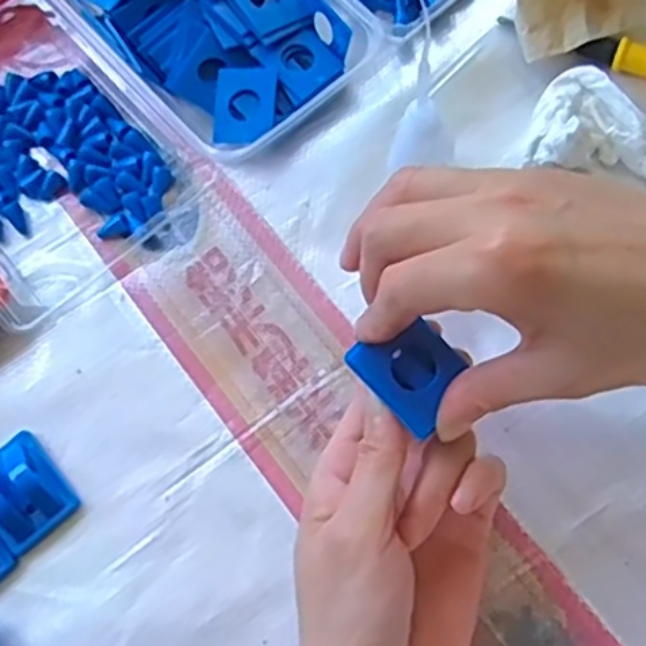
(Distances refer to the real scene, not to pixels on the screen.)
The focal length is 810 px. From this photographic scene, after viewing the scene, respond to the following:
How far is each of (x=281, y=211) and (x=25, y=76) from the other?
16.7cm

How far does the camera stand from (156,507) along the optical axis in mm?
381

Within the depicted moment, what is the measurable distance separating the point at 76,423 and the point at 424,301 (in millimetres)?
203

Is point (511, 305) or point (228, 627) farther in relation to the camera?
point (228, 627)

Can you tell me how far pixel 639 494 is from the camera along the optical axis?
13.91 inches

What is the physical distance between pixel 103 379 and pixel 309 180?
0.458 ft

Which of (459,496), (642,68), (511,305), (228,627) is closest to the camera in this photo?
(511,305)

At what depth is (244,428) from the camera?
386 millimetres

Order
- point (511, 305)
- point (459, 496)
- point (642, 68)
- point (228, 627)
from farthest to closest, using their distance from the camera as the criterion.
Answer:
point (642, 68)
point (228, 627)
point (459, 496)
point (511, 305)

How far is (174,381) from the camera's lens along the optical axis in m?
0.396

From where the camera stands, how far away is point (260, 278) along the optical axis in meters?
0.403

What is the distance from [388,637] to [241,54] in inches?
11.49

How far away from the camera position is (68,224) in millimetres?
428

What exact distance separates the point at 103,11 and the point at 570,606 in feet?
1.209

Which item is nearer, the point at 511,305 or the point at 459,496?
the point at 511,305

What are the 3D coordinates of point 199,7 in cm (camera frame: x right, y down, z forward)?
(-6.6, -16.9, 43.0)

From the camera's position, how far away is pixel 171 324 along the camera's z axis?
403mm

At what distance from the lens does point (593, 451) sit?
359mm

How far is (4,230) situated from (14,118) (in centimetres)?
6.3

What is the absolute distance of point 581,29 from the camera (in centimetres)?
40.8

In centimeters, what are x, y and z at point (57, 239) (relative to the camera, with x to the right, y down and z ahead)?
(-13.4, -4.4, 42.5)

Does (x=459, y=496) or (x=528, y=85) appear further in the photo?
(x=528, y=85)

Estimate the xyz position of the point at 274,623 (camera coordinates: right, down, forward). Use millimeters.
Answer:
(-20, 126, 361)
